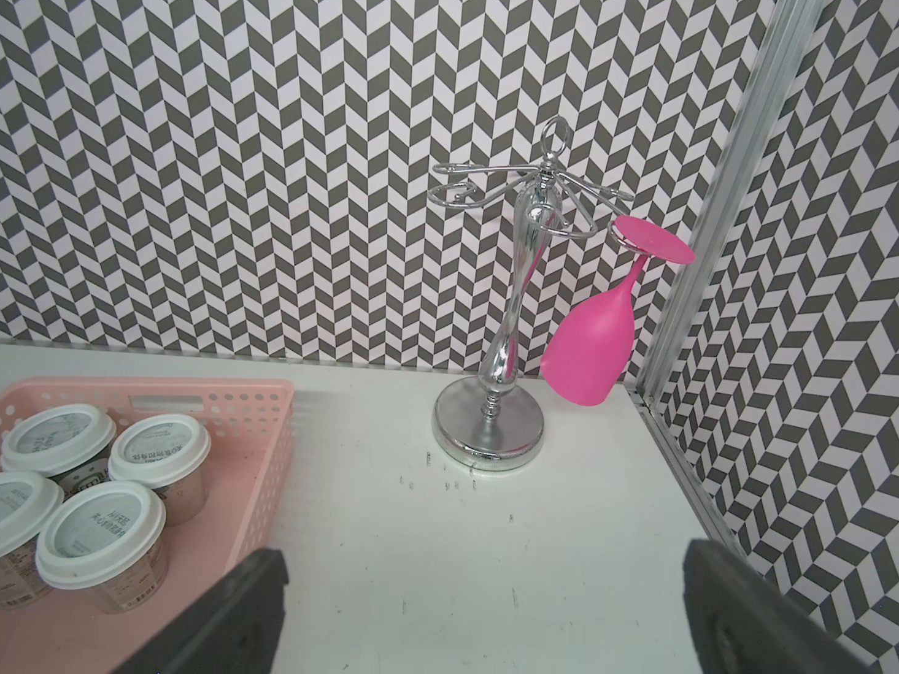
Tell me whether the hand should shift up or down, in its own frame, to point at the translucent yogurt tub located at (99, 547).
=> Down.
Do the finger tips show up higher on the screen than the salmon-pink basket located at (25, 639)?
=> Yes.
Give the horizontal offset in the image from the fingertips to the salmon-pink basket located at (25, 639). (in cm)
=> 32.1 cm left.
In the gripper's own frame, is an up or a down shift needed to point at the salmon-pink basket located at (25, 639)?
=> Down.
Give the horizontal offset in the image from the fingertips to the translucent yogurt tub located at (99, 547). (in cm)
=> 26.0 cm left.
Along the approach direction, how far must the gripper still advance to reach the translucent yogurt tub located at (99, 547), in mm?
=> 131 mm.
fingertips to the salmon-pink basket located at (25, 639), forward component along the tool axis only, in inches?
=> 4.3 in.
